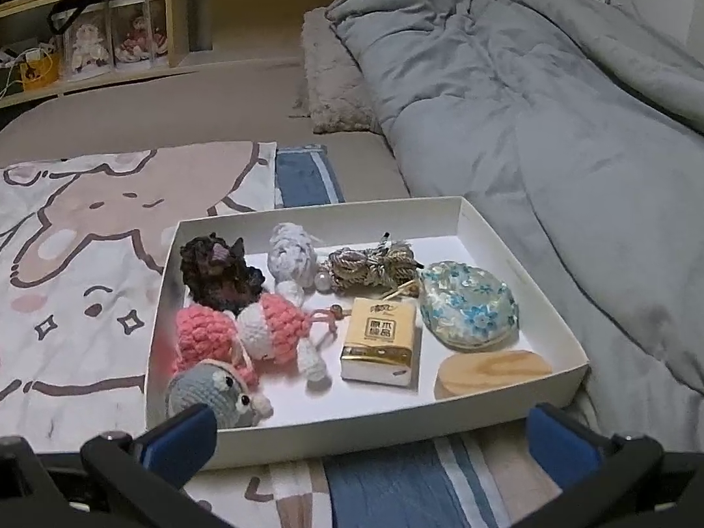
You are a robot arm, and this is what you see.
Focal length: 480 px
Q1. I'd like the distance from the camera to the floral pouch at pixel [466, 307]. (in m) Format: JSON
A1. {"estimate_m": 0.406}

Q2. I'd like the distance from the camera to the grey mouse at pixel [215, 390]. (in m) Format: JSON
A2. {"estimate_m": 0.300}

Q3. I'd like the distance from the camera to the white box at pixel [525, 299]. (in m) Format: JSON
A3. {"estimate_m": 0.418}

Q4. I'd like the distance from the camera to the tissue pack at pixel [381, 349]. (in m) Format: JSON
A4. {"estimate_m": 0.367}

Q5. Could you tell me the width of the tissue pack at pixel [381, 349] (m)? Format: JSON
A5. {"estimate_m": 0.058}

